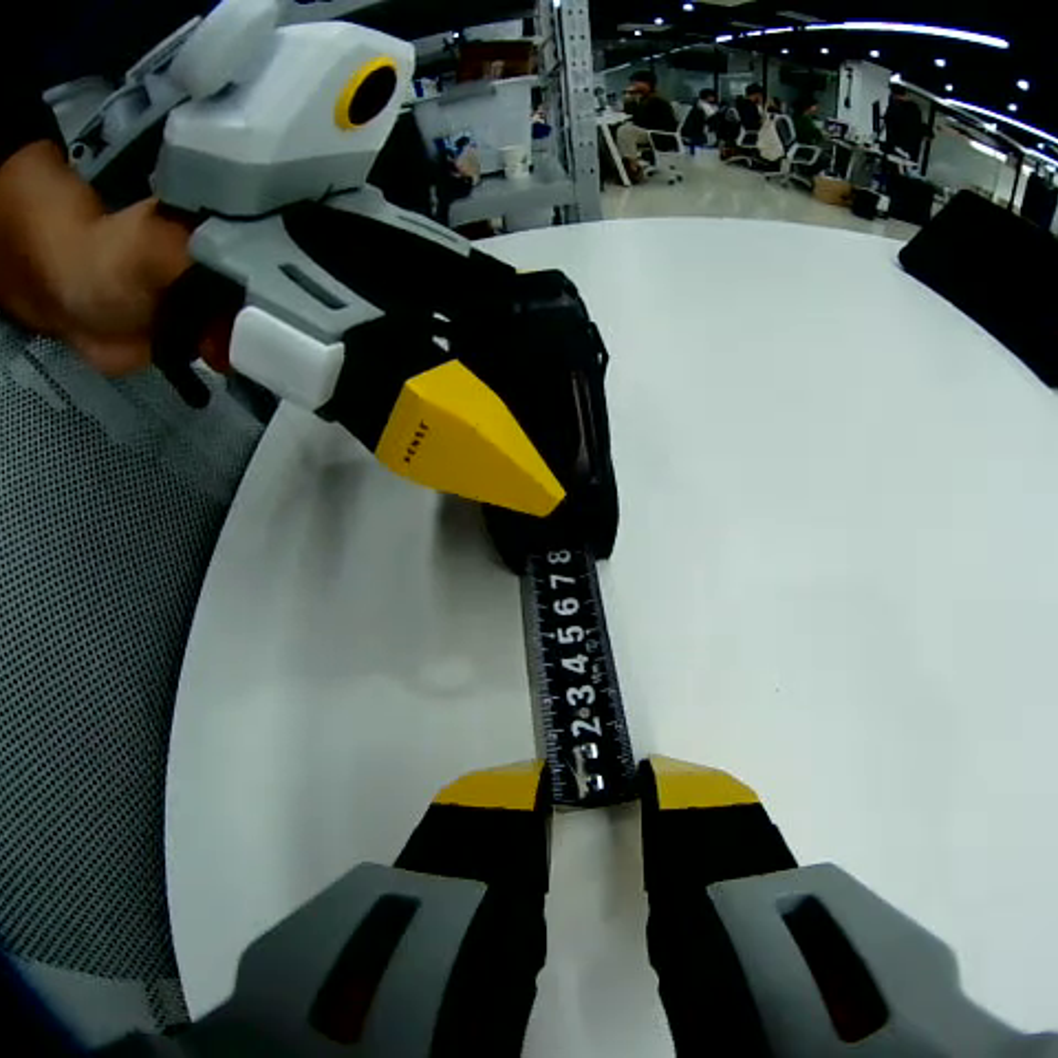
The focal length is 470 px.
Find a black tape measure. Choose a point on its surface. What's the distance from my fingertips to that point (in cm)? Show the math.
Where the fingertips would meet: at (596, 756), depth ≈ 12.5 cm
Black tape measure: at (580, 726), depth ≈ 11.7 cm
Forward = object depth − fingertip depth = 11.7 − 12.5 = -0.8 cm
Right of the fingertips ≈ -0.4 cm
Down from the fingertips ≈ -1.3 cm
Total distance = √(forward² + right² + down²) = √((-0.8)² + (-0.4)² + (-1.3)²) = 1.6 cm
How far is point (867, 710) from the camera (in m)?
0.121
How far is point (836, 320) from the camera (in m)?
0.260
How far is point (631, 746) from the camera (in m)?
0.125
